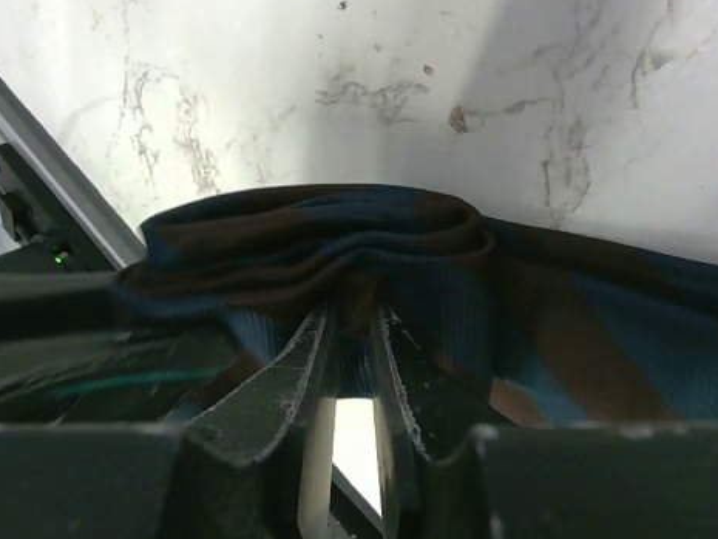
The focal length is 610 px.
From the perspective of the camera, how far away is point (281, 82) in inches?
7.19

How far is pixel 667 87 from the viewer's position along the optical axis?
111 millimetres

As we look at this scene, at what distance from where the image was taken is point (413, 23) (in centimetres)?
14.3

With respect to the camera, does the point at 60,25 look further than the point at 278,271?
Yes

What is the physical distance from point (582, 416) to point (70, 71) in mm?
266

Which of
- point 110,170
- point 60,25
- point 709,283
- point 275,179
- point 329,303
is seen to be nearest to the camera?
point 709,283

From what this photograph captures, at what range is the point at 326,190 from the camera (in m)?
0.157

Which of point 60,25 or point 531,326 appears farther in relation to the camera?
point 60,25

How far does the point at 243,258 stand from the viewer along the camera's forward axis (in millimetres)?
144

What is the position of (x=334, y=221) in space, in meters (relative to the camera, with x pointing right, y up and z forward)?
(-0.006, 0.011, 0.143)

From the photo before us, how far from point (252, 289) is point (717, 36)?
0.105m

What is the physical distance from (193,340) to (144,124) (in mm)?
146

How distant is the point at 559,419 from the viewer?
0.485 feet

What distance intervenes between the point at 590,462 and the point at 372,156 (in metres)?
0.142

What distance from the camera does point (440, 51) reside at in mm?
141

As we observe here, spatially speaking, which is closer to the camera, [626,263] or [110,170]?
[626,263]

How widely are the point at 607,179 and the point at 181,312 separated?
0.098m

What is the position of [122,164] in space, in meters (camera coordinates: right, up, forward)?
(-0.111, 0.049, 0.280)

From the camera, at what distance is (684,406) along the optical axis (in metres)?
0.126

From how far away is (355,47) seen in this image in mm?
157

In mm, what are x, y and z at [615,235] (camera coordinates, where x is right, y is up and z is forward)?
(56, 7, 131)

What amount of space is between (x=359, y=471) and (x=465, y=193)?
14.0 centimetres

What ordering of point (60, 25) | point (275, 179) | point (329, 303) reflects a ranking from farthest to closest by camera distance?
point (60, 25), point (275, 179), point (329, 303)
